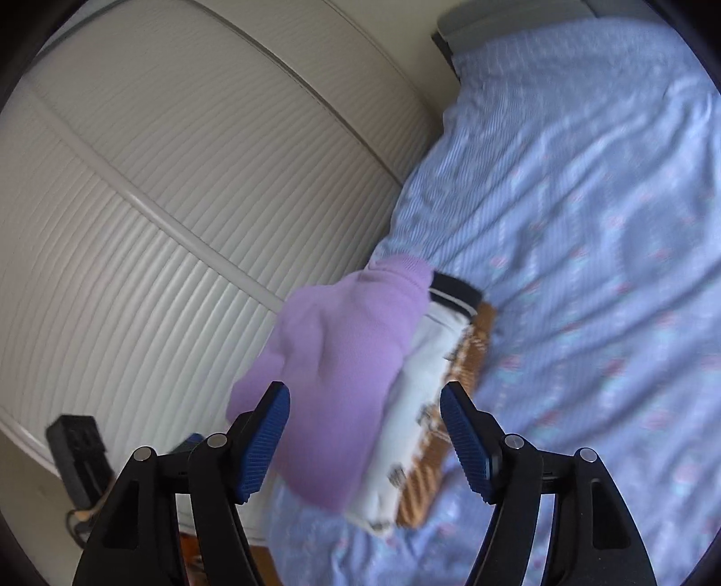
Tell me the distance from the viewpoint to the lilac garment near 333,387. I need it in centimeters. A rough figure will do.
17 cm

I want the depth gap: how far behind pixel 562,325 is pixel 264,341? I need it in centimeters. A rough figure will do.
66 cm

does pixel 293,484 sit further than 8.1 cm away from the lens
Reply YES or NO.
YES

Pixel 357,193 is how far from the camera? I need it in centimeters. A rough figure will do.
120 cm

